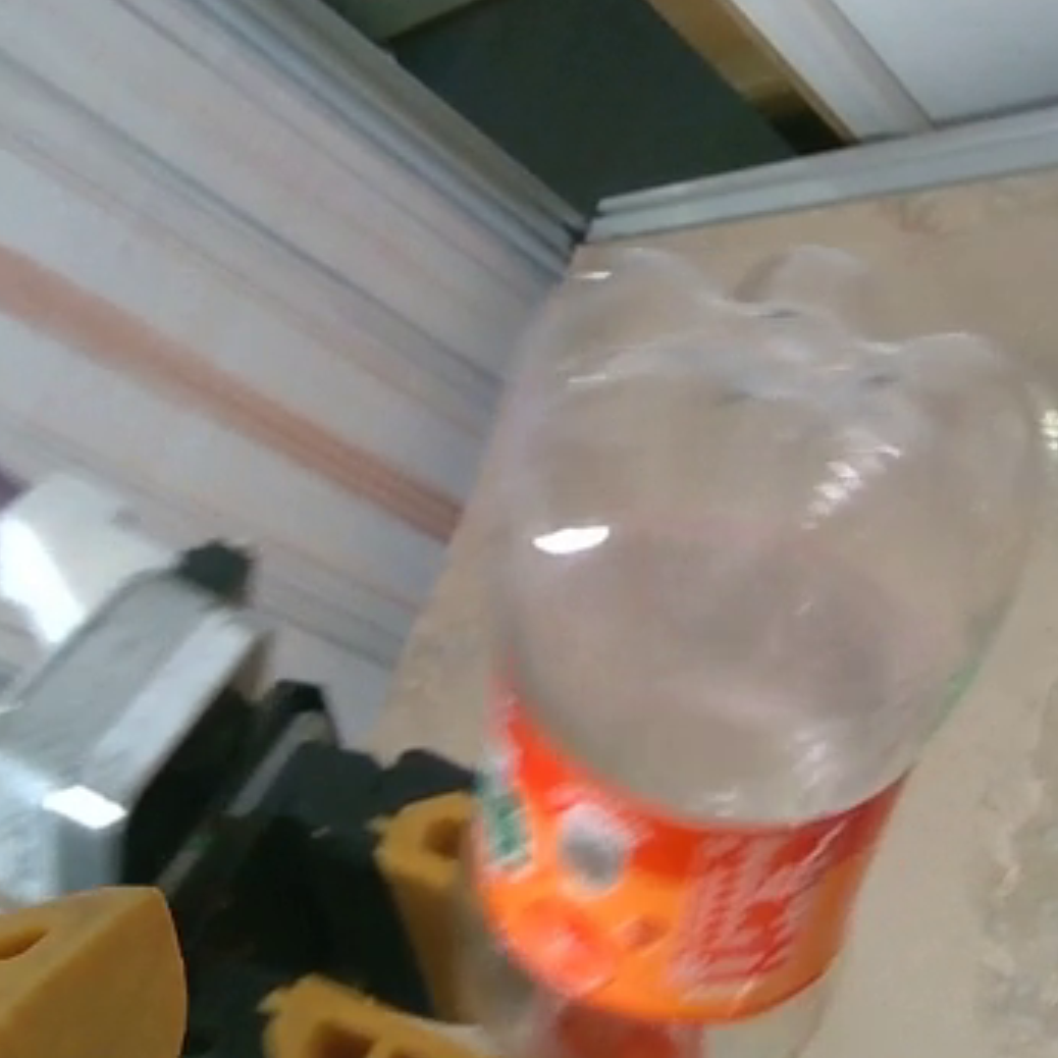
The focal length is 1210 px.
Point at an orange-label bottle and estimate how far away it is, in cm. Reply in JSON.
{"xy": [649, 915], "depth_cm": 14.5}
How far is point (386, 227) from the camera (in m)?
0.895
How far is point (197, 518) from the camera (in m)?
0.818
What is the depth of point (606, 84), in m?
2.767
